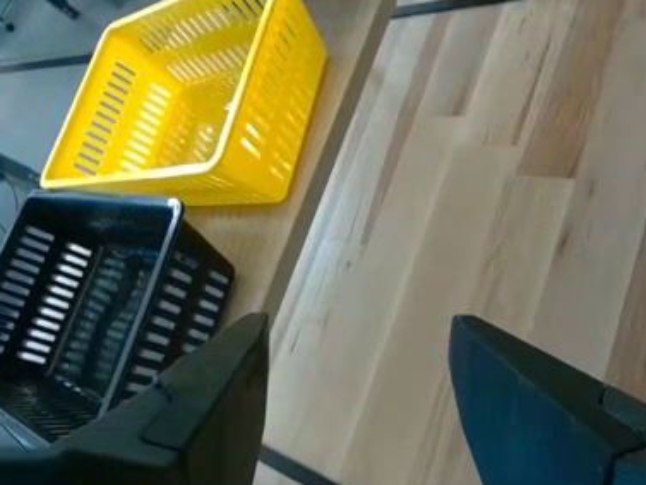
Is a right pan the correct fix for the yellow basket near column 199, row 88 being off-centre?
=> no
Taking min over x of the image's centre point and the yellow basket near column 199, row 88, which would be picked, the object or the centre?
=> the object
